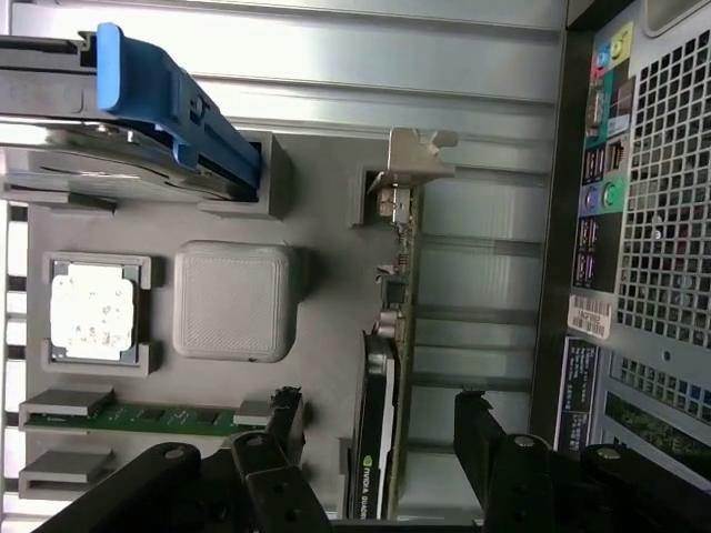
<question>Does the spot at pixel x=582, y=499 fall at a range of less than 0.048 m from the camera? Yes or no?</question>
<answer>No.</answer>
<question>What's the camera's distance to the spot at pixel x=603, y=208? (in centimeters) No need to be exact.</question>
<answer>Depth: 21 cm.</answer>
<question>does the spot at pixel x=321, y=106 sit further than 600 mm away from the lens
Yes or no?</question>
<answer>No.</answer>
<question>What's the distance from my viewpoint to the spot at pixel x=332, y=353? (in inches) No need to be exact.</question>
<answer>Approximately 10 in.</answer>
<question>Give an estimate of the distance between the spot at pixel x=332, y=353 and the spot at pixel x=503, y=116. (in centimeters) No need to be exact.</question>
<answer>It's about 16 cm.</answer>
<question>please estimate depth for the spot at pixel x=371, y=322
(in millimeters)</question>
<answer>It's 248 mm away.</answer>
